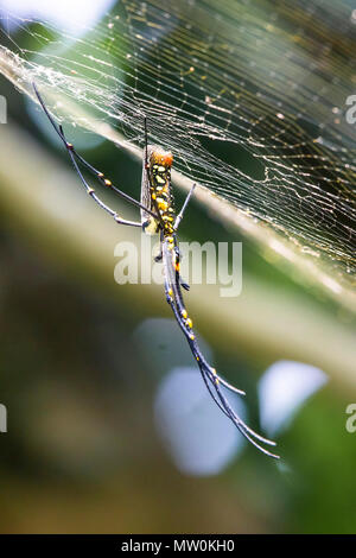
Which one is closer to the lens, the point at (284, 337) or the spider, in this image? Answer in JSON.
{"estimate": "spider"}

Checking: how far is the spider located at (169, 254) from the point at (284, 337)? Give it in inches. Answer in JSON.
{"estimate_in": 3.0}

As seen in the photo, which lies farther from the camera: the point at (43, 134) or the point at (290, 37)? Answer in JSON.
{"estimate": "point at (43, 134)"}

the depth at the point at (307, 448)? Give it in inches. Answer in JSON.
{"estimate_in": 11.5}

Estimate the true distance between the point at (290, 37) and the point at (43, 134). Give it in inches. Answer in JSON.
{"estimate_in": 5.3}

